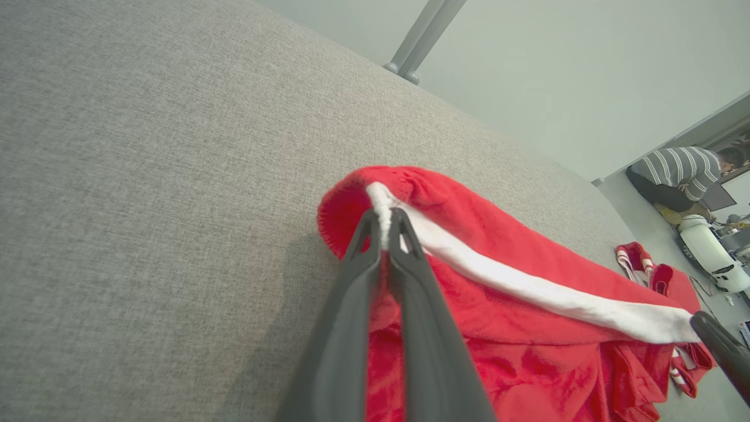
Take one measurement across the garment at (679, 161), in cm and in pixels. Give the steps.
Real size ~ 32.2 cm
Opposite edges: (669, 186), (686, 147)
Size in the image = sqrt((686 - 669)**2 + (186 - 147)**2) = 43 px
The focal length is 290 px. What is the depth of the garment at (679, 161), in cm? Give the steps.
Distance from the camera = focal length * real size / size in the image = 290 * 32.2 / 43 = 217.2 cm
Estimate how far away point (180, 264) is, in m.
0.12
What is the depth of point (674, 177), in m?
2.16
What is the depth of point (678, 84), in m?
0.75
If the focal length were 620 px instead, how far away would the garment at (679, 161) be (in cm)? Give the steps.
Distance from the camera = focal length * real size / size in the image = 620 * 32.2 / 43 = 464.3 cm
